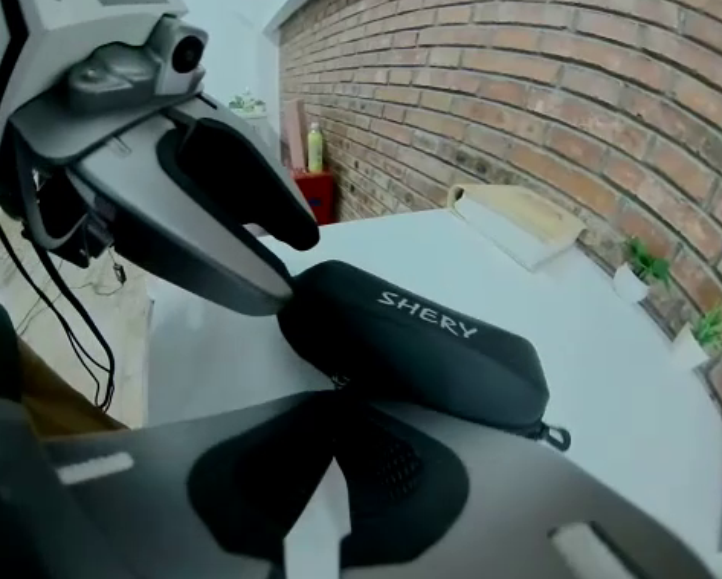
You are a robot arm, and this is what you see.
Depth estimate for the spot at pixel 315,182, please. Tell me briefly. Approximately 101.5 centimetres.
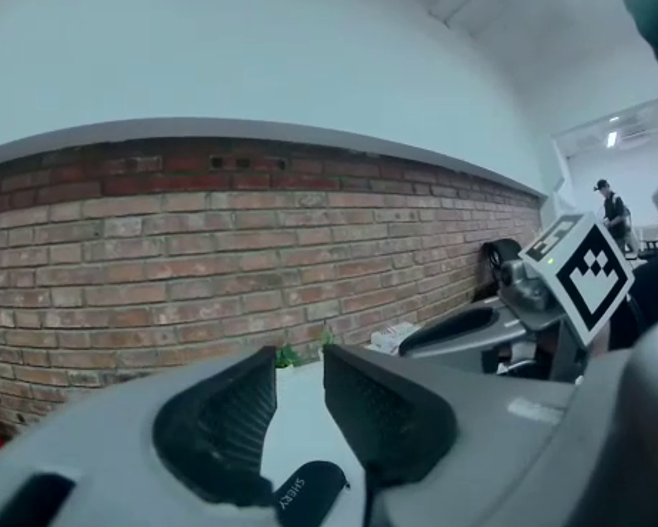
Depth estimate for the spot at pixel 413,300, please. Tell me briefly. Approximately 86.5 centimetres.
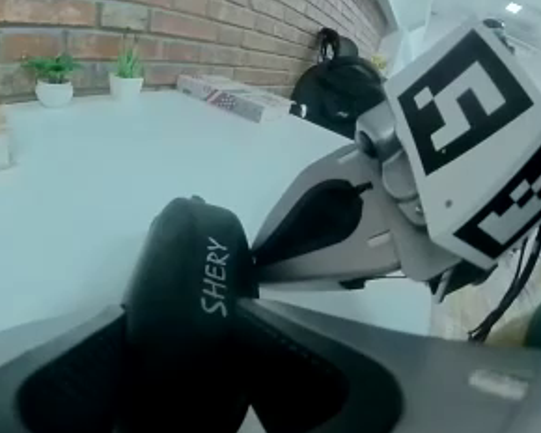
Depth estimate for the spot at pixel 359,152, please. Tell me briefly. Approximately 19.0 centimetres.
